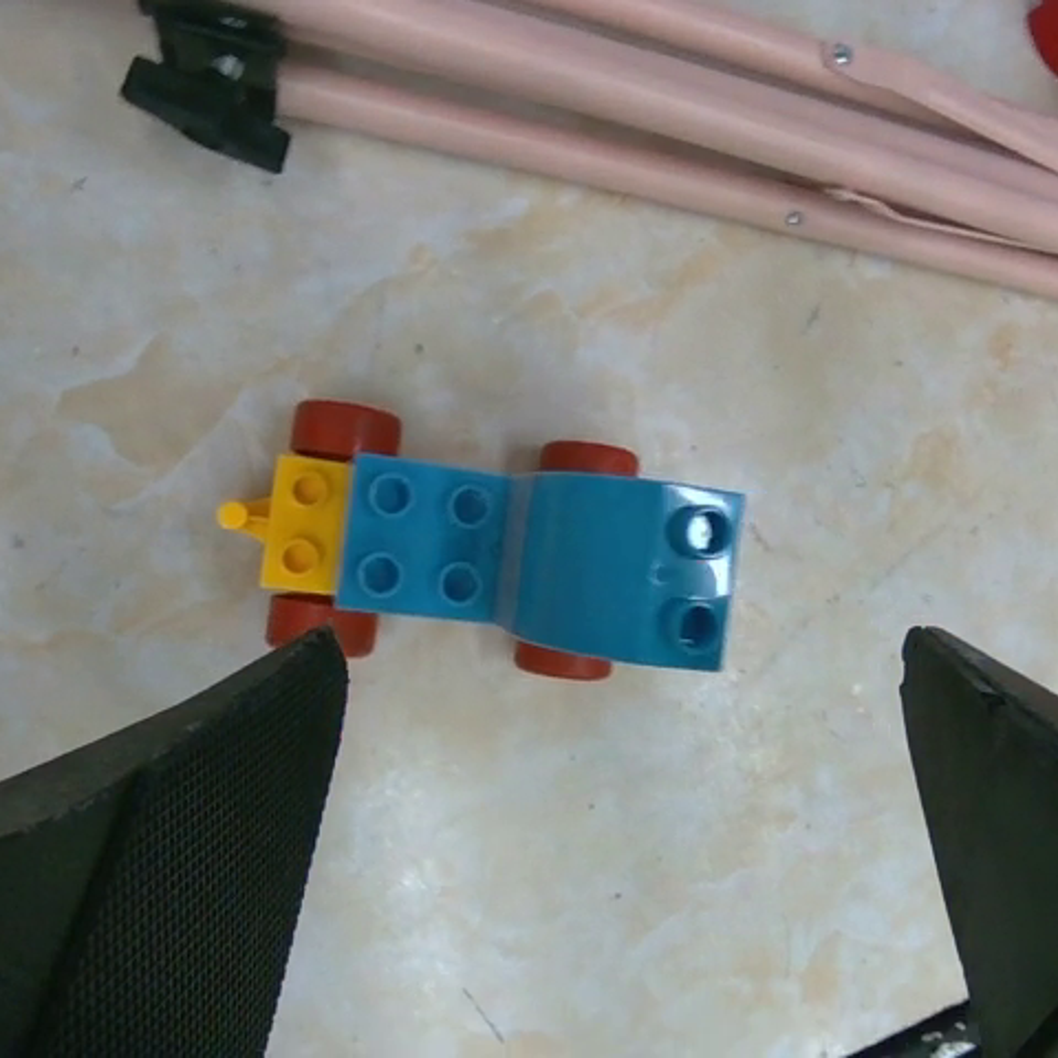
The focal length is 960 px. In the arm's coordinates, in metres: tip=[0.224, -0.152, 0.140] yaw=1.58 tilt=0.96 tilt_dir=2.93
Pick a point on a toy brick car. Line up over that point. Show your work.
Toy brick car: pixel (578, 552)
Spot straight below the gripper: (600, 647)
Error right in the image ≈ -0.003 m
Error up in the image ≈ 0.016 m
Image right, in the arm's axes = (cos(yaw), sin(yaw)) = (cos(1.58), sin(1.58)) = (-0.009, 1.000)
Image up, in the arm's axes = (-sin(yaw), cos(yaw)) = (-1.000, -0.009)
Move = error right × image right + error up × image up = -0.003 × (-0.009, 1.000) + 0.016 × (-1.000, -0.009) = (-0.016, -0.003) m
Target = tip + move = (0.224, -0.152) + (-0.016, -0.003) = (0.208, -0.155) m
Distance to move = √((-0.016)² + (-0.003)²) = 0.016 m
Lined up before the move (within 0.02 m)? 0.016 < 0.02, so yes
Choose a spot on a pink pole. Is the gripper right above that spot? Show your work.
Pink pole: pixel (468, 42)
Spot straight below the gripper: (600, 647)
Error right in the image ≈ -0.017 m
Error up in the image ≈ 0.133 m
Image right, in the arm's axes = (cos(yaw), sin(yaw)) = (cos(1.58), sin(1.58)) = (-0.009, 1.000)
Image up, in the arm's axes = (-sin(yaw), cos(yaw)) = (-1.000, -0.009)
Move = error right × image right + error up × image up = -0.017 × (-0.009, 1.000) + 0.133 × (-1.000, -0.009) = (-0.133, -0.018) m
Target = tip + move = (0.224, -0.152) + (-0.133, -0.018) = (0.091, -0.170) m
Distance to move = √((-0.133)² + (-0.018)²) = 0.134 m
Lined up (within 0.02 m)? 0.134 ≥ 0.02, so no
